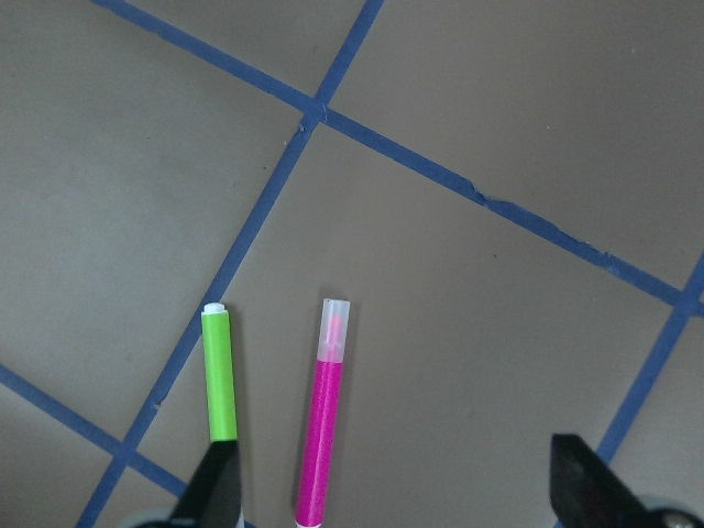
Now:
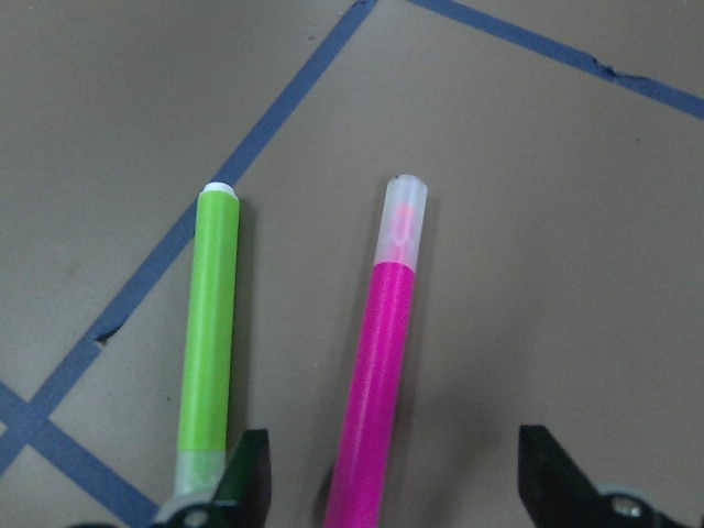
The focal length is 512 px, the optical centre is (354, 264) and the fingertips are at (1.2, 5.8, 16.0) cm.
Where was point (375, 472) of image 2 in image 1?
[323, 483]
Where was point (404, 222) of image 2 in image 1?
[333, 332]
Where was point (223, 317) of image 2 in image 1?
[228, 396]
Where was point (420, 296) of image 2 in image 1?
[347, 373]
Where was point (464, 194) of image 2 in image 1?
[376, 300]
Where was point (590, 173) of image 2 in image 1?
[460, 283]
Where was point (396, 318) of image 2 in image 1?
[331, 396]
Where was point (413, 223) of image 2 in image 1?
[339, 331]
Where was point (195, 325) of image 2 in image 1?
[212, 401]
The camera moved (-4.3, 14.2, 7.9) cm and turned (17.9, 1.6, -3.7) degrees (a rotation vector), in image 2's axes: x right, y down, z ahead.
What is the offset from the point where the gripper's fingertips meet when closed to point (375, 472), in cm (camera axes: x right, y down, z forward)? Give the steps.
Same point in image 1: (323, 483)
Lens distortion: small
With the camera's turn undone = (323, 483) rotated by (-17.9, -1.6, 3.7) degrees = (277, 707)
Parallax in y = 707 - 472 = 235 px
Pixels from centre = 707 - 264 = 443 px
Depth = (focal length · move down - pixels from centre · move ahead) / parallax = (512 · 14.2 - 443 · 7.9) / 235 = (7270.4 - 3499.7) / 235 = 3770.7 / 235 = 16.0 cm
Right of the camera = (x - centre x) · depth / focal length = (375 - 354) · 16.0 / 512 = 0.7 cm
Down from the camera = (y - centre y) · depth / focal length = (472 - 264) · 16.0 / 512 = 6.5 cm
Offset = (right, down, depth) - fingertips = (0.7, 6.5, 16.0) - (1.2, 5.8, 16.0) = (-0.5, 0.7, 0.0) cm
Between the fingers? yes
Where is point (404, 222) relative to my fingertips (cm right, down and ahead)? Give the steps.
Same point in image 1: (333, 332)
Lens distortion: small
With the camera's turn undone = (333, 332) rotated by (-17.9, -1.6, 3.7) degrees = (305, 506)
Parallax in y = 506 - 222 = 284 px
Pixels from centre = 506 - 264 = 242 px
Depth = (focal length · move down - pixels from centre · move ahead) / parallax = (512 · 14.2 - 242 · 7.9) / 284 = (7270.4 - 1911.8) / 284 = 5358.6 / 284 = 18.9 cm
Right of the camera = (x - centre x) · depth / focal length = (404 - 354) · 18.9 / 512 = 1.8 cm
Down from the camera = (y - centre y) · depth / focal length = (222 - 264) · 18.9 / 512 = -1.6 cm
Offset = (right, down, depth) - fingertips = (1.8, -1.6, 18.9) - (1.2, 5.8, 16.0) = (0.6, -7.4, 2.9) cm
Between the fingers? no
